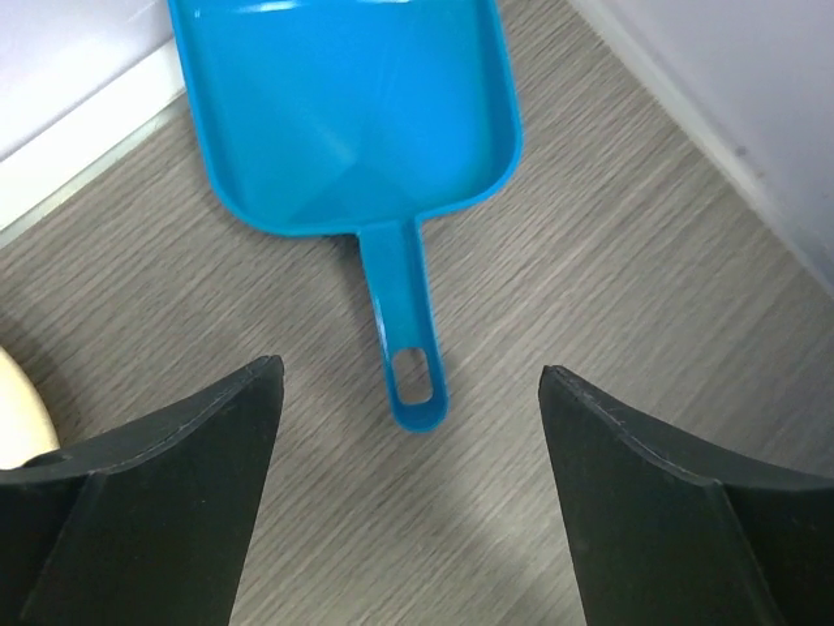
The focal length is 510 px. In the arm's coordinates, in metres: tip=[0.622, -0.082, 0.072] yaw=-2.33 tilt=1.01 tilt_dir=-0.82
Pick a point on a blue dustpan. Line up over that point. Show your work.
Blue dustpan: pixel (360, 118)
Going straight down, the gripper lands at: (400, 375)
Gap right in the picture ≈ -0.018 m
Gap up in the picture ≈ 0.104 m
Picture right, in the arm's axes = (cos(yaw), sin(yaw)) = (cos(-2.33), sin(-2.33)) = (-0.688, -0.725)
Picture up, in the arm's axes = (-sin(yaw), cos(yaw)) = (0.725, -0.688)
Move = gap right · picture right + gap up · picture up = -0.018 · (-0.688, -0.725) + 0.104 · (0.725, -0.688) = (0.088, -0.059) m
New position = tip + move = (0.622, -0.082) + (0.088, -0.059) = (0.710, -0.141) m
Distance to move = √(0.088² + (-0.059)²) = 0.106 m
Lined up before moving (within 0.02 m)? 0.106 ≥ 0.02, so no
